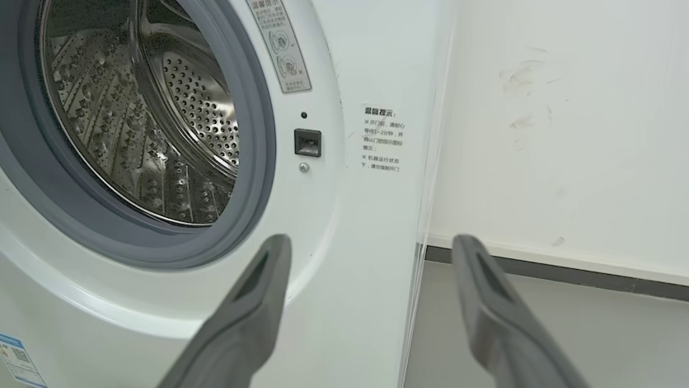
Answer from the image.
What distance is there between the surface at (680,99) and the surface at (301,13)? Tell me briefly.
Measured point to point, the surface at (680,99) and the surface at (301,13) are 79.6cm apart.
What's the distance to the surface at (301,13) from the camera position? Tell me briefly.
Relative to the camera, the surface at (301,13) sits at a depth of 29.4cm.
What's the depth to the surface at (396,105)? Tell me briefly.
Seen from the camera, the surface at (396,105) lies at a depth of 28.5cm.
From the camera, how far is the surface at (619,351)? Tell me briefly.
The z-distance from the camera to the surface at (619,351) is 73.9cm.
